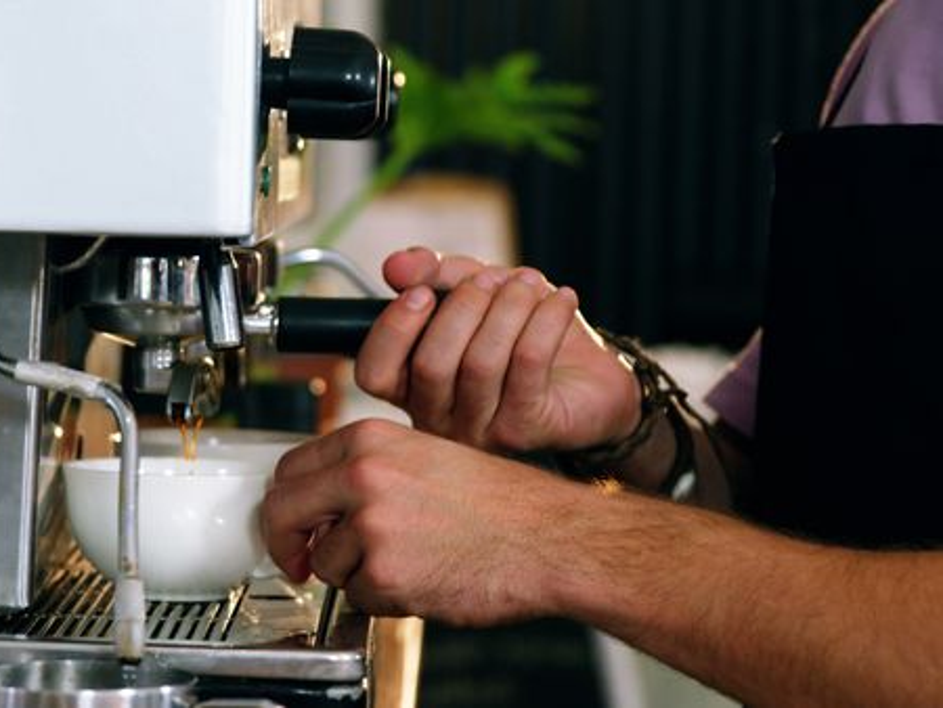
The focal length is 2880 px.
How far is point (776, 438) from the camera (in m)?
1.548
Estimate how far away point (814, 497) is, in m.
1.518
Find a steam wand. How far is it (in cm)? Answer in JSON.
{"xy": [126, 457], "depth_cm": 128.6}
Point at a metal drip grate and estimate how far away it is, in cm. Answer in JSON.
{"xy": [95, 614], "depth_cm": 138.0}
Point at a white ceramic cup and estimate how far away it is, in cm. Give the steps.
Position in the image: (172, 522)
Edge pixels: (68, 501), (262, 541)
Span in pixels = √((262 − 68)² + (541 − 501)²) = 198 px
Actual span ≈ 9.6 cm
Depth = focal length × actual span / span in pixels = 2880 × 9.6 / 198 = 139.6 cm
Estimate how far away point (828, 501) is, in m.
1.511
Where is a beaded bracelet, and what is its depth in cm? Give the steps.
Position in the image: (650, 415)
Edge pixels: (610, 470), (656, 363)
Span in pixels = √((656 − 610)² + (470 − 363)²) = 116 px
Actual span ≈ 6.8 cm
Depth = focal length × actual span / span in pixels = 2880 × 6.8 / 116 = 168.8 cm
